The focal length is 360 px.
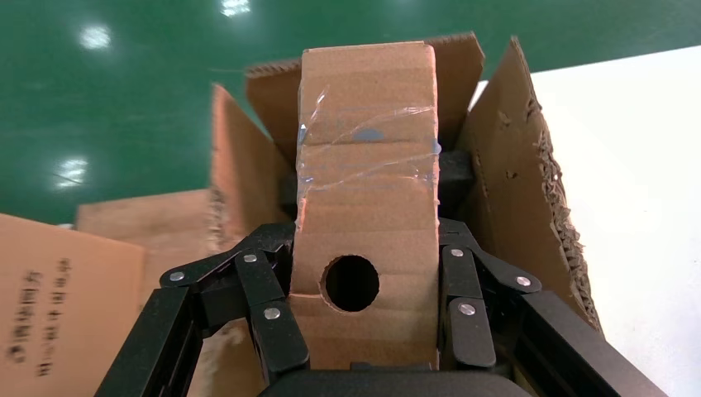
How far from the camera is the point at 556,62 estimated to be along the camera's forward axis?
0.524 meters

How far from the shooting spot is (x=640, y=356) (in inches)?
17.50

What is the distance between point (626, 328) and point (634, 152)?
0.231m

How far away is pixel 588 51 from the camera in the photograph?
516mm

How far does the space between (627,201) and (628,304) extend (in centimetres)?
13.4

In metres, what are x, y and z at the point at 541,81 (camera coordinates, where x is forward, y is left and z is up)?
(0.507, -0.270, 0.172)

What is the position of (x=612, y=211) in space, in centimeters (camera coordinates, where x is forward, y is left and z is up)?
(47.4, -34.8, -1.1)

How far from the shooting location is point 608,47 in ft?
1.678

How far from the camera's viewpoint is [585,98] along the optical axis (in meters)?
0.496

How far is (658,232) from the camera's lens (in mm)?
462

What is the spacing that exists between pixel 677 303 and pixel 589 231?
5.08 inches

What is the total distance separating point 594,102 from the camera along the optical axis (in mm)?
494

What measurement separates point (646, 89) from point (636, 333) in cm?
32.5

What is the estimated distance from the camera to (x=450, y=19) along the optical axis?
1.843 ft
